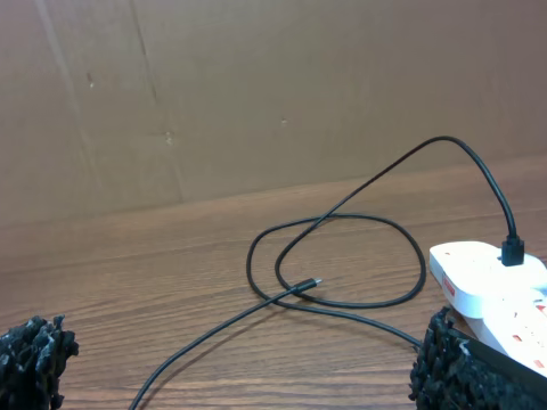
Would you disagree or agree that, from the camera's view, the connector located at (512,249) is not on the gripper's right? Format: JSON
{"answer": "disagree"}
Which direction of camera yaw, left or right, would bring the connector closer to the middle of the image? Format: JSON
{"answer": "right"}
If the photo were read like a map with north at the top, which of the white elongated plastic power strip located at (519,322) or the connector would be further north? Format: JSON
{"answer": "the connector"}
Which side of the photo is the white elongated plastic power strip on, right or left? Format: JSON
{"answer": "right"}
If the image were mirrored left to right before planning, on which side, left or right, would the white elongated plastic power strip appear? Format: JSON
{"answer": "left"}
